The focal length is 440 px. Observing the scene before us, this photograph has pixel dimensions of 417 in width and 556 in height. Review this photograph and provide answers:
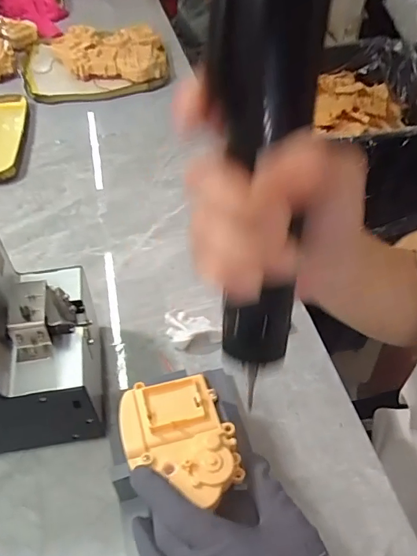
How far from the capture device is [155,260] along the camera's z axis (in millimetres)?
504

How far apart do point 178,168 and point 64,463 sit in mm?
417

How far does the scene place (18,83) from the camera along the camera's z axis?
2.650 ft

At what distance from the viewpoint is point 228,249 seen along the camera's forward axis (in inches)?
7.67

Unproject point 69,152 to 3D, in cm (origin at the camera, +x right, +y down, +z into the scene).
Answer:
(-20.2, -17.3, 65.6)

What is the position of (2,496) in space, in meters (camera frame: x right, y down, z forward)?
(-0.159, 0.168, 0.310)

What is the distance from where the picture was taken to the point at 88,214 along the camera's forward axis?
557 mm

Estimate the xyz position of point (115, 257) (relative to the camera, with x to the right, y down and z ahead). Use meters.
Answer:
(-0.106, -0.020, 0.501)

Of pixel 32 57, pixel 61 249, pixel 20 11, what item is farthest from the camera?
pixel 20 11

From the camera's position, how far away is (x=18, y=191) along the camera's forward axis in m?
0.59

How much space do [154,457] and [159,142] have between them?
49.8cm

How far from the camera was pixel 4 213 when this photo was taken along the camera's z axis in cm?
56.4

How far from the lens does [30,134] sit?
0.69m

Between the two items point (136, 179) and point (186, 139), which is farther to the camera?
point (186, 139)

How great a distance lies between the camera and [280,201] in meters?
0.18

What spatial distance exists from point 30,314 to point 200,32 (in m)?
1.15

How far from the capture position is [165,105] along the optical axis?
2.446 feet

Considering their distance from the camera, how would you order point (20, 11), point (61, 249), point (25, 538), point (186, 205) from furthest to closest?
point (20, 11), point (186, 205), point (61, 249), point (25, 538)

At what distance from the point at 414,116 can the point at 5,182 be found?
796mm

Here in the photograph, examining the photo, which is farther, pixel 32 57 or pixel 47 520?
pixel 32 57

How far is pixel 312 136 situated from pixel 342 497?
26.1 centimetres

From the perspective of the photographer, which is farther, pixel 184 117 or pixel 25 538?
pixel 184 117

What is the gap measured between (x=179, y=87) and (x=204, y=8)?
59.2cm
